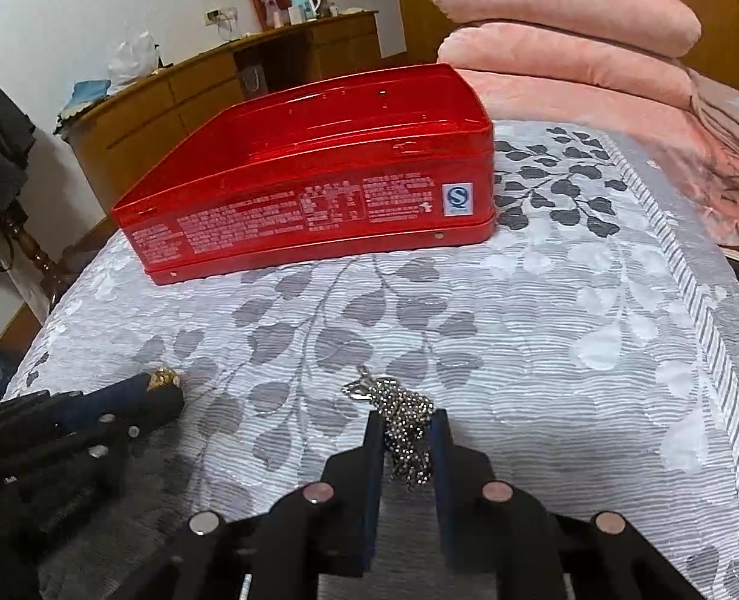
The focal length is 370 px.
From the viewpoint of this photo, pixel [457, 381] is 145 mm away.
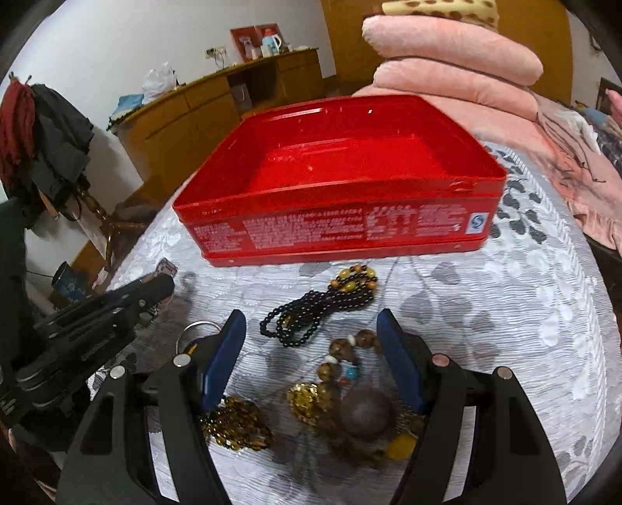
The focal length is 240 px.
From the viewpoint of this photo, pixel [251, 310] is 168 mm away.
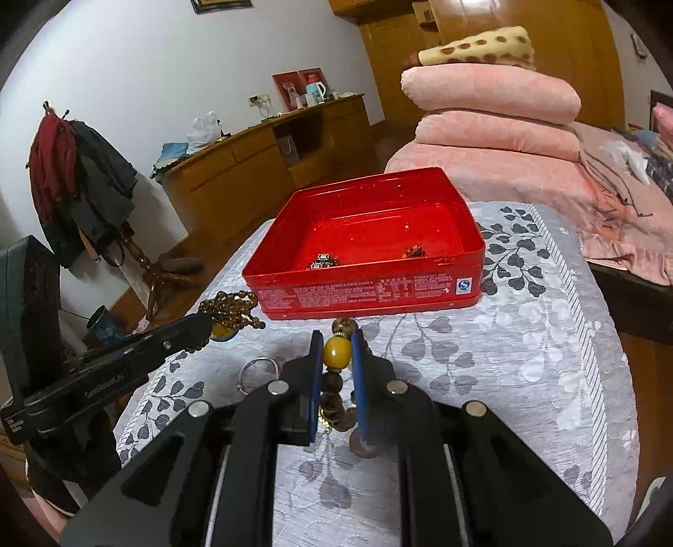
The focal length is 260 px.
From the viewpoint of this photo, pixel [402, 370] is 208 mm away.
